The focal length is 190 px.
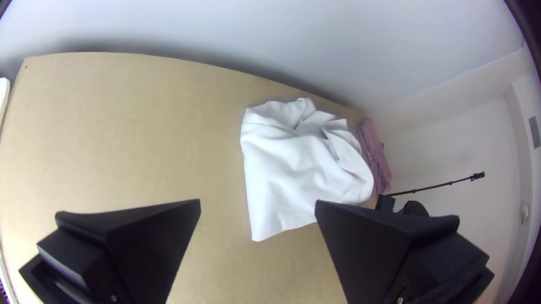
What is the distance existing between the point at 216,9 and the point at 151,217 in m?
0.449

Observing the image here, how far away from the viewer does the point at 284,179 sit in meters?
0.365

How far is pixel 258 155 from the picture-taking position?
1.187 feet

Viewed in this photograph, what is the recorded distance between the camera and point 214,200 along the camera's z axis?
316 mm

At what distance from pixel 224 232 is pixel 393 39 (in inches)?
27.58

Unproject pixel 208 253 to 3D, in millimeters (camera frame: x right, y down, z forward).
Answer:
(-80, 160, 284)

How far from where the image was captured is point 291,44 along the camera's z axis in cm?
47.9

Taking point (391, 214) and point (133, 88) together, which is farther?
point (133, 88)

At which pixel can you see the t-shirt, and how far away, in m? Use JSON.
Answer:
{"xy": [299, 163], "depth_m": 0.379}

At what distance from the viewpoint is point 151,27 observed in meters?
0.341

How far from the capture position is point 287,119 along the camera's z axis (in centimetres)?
42.5

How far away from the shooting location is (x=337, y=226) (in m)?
0.083

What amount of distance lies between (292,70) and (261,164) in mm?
402

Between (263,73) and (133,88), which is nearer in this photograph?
(133,88)

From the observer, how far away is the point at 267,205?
1.139 ft

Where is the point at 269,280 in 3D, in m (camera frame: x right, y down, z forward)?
(0.024, 0.246, 0.328)

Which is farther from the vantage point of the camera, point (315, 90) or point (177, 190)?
point (315, 90)

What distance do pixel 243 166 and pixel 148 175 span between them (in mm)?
172
